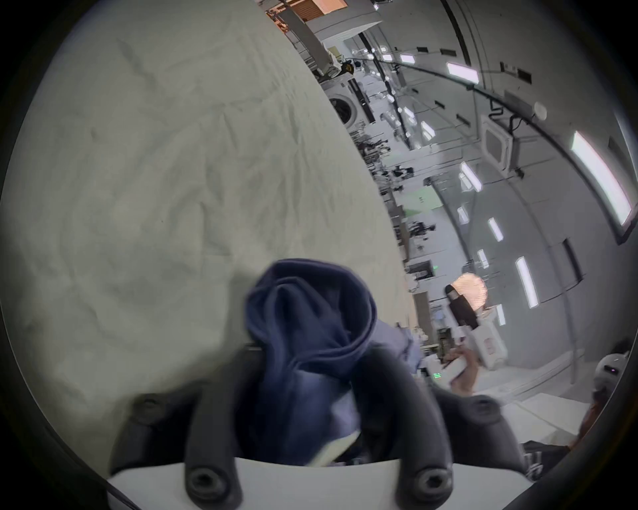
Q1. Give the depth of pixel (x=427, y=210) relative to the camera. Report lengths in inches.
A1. 200.7 in

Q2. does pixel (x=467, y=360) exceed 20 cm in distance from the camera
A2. yes

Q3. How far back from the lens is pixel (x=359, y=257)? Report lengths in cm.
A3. 34.5 cm

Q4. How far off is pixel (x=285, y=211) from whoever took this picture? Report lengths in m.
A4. 0.166 m

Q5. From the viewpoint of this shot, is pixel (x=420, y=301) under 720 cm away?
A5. yes

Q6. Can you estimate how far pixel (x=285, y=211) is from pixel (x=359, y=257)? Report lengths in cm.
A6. 21.3 cm

